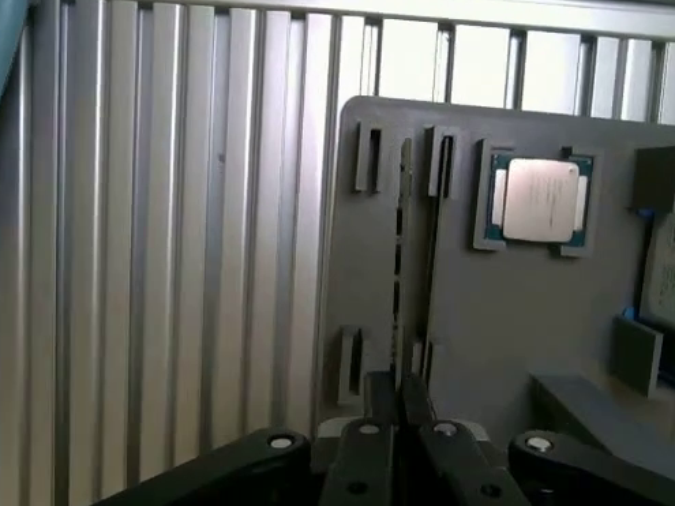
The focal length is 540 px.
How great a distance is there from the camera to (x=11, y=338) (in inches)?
11.64

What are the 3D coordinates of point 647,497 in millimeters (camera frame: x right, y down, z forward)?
(48, 38, 83)

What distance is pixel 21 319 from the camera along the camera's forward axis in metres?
0.295

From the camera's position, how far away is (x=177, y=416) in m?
0.304

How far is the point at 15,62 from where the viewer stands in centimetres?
27.7

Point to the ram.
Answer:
(397,257)

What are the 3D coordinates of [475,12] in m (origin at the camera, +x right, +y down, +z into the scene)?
(0.074, -0.129, 0.282)

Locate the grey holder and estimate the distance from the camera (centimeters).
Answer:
(528, 322), 29.4 centimeters

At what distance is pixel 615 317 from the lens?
29.4cm

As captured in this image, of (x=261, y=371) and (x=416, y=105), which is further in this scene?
(x=261, y=371)

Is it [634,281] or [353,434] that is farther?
[634,281]

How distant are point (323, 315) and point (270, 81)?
0.130 metres

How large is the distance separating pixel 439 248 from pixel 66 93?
215 mm

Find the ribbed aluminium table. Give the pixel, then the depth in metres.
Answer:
[160, 240], 0.292 metres

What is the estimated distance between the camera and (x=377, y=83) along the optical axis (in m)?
0.286

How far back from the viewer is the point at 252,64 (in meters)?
0.283

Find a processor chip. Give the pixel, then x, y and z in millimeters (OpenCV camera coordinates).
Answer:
(542, 201), at (105, -27, 272)

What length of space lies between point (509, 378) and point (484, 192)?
0.105 metres

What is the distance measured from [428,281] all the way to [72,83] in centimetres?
21.6

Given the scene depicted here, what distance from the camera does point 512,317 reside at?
293 mm

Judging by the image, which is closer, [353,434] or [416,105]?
[353,434]
